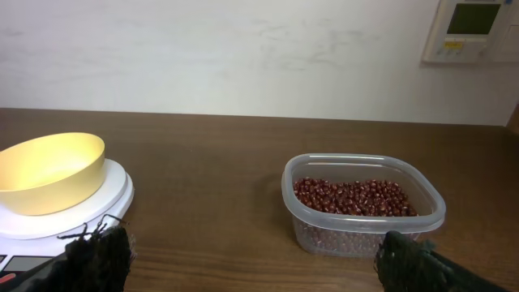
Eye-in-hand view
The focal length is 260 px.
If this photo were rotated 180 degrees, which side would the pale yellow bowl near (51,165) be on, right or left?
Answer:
right
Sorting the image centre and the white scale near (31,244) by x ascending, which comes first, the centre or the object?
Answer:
the object
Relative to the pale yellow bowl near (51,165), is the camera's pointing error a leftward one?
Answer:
no
